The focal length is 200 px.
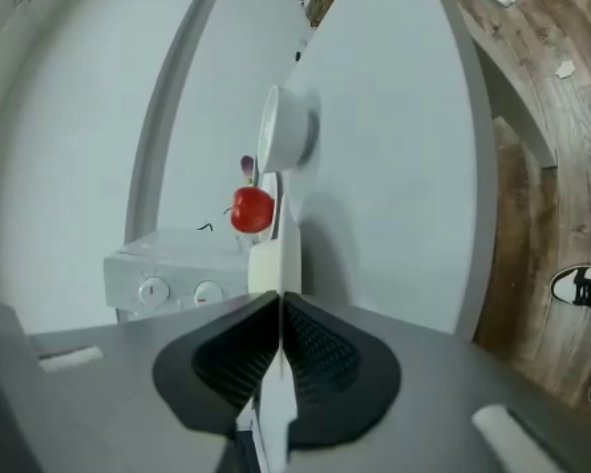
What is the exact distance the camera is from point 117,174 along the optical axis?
983mm

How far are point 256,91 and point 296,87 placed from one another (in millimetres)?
1437

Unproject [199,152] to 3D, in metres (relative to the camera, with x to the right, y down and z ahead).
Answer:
(-0.695, -0.587, 1.265)

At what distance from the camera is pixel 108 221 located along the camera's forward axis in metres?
1.004

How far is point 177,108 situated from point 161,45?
1.771ft

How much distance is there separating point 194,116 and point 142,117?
0.378 m

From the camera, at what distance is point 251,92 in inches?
51.57

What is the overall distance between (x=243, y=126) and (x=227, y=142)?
17.9cm

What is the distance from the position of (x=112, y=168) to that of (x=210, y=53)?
1.204m

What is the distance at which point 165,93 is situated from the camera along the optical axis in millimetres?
1108

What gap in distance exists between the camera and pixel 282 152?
0.609 feet

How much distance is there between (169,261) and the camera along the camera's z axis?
0.276 metres

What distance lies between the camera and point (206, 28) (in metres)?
1.077

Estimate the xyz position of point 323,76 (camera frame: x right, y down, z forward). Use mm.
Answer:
(34, -181, 182)

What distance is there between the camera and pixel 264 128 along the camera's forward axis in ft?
0.805

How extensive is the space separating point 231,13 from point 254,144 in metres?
1.398

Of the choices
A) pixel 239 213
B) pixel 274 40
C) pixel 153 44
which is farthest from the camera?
pixel 274 40

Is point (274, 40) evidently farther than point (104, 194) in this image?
Yes

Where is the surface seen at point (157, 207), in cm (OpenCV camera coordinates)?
(-96.5, -16.7, 122.5)

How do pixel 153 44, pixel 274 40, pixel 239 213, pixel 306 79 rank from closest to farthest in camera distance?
pixel 306 79 → pixel 239 213 → pixel 153 44 → pixel 274 40

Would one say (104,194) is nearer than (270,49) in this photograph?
Yes

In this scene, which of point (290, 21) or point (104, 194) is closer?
point (104, 194)

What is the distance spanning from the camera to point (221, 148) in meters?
1.307
